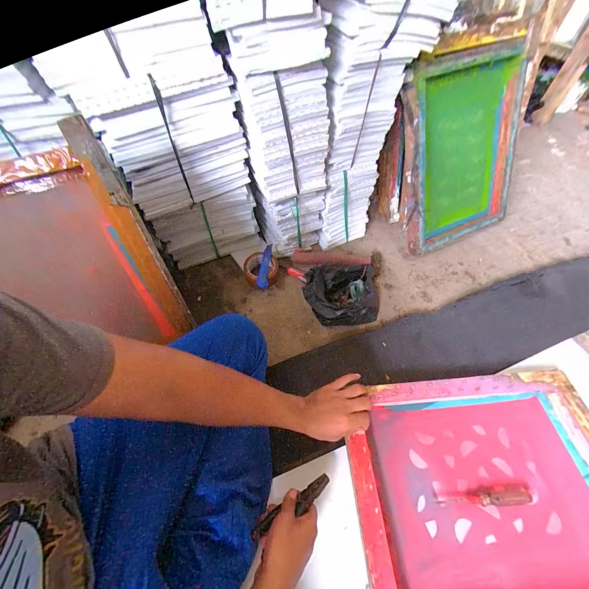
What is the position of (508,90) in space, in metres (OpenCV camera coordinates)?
(0.539, -0.512, 0.651)

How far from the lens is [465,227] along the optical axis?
808 mm

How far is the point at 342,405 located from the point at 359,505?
0.542 ft

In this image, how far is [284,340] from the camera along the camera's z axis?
0.669 metres

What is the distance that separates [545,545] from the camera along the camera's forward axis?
425 mm

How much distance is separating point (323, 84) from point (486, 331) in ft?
2.155

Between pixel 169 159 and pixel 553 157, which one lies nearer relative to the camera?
pixel 169 159

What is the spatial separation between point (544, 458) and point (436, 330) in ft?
0.975

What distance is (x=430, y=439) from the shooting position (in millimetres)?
518

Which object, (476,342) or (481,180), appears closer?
(476,342)

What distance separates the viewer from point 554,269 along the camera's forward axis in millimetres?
702

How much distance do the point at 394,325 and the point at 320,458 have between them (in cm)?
35.6

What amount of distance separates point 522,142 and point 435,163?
0.673 metres

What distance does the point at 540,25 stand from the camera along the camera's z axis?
578 mm

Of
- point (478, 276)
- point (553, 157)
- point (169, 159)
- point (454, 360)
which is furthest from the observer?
point (553, 157)

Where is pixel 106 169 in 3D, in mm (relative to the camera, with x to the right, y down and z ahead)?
(-291, -194, 400)

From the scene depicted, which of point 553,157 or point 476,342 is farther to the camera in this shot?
point 553,157

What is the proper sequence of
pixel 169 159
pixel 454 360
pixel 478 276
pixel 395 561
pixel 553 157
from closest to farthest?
pixel 395 561 < pixel 169 159 < pixel 454 360 < pixel 478 276 < pixel 553 157

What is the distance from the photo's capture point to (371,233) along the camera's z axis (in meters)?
0.853

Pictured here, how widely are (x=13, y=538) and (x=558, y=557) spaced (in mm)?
732

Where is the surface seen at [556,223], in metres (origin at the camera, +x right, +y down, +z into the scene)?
(0.825, -0.223, 0.814)

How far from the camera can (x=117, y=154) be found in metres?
0.512

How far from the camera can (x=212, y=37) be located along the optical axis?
1.392ft
